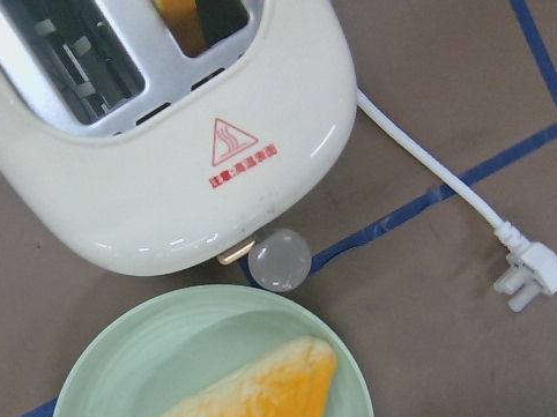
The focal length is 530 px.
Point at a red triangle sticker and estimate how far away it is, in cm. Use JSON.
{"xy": [231, 139], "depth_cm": 17.9}
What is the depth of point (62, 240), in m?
0.18
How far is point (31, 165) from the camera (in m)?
0.17
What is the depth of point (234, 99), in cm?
17.8
